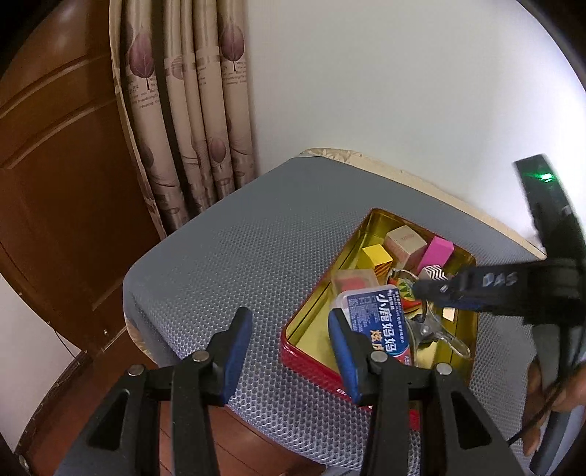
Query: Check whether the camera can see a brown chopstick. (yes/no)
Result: no
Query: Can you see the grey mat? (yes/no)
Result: yes
